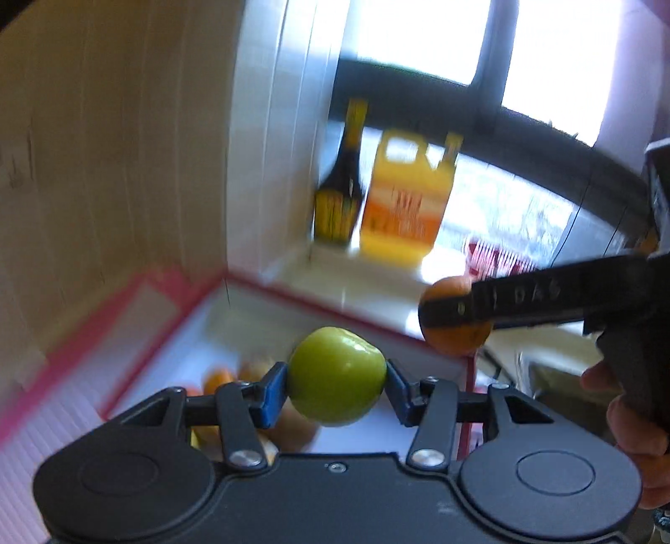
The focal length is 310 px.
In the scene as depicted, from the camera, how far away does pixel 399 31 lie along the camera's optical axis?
14.96 inches

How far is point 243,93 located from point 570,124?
1.641 ft

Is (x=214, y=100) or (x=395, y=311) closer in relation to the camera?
(x=214, y=100)

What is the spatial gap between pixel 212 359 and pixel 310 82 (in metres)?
0.385

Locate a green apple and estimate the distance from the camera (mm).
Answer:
[336, 375], 122 mm

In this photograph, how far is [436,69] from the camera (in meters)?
0.400

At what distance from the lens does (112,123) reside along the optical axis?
0.912ft

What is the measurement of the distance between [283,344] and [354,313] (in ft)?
0.322

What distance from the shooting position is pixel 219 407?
8.3 cm

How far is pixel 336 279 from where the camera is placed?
55.9 centimetres

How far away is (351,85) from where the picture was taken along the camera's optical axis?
438 millimetres

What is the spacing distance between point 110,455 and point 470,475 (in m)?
0.080

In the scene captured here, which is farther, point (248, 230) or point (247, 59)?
point (248, 230)

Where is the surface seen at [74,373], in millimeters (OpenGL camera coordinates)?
(-315, -95, -265)

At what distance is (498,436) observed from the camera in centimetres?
6.4

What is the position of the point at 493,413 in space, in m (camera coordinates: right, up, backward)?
(0.045, -0.034, -0.076)

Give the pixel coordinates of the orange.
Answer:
(455,339)

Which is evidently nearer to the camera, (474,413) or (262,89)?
(474,413)

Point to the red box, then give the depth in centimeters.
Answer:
[362,323], 31.1 centimeters

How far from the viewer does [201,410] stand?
87mm
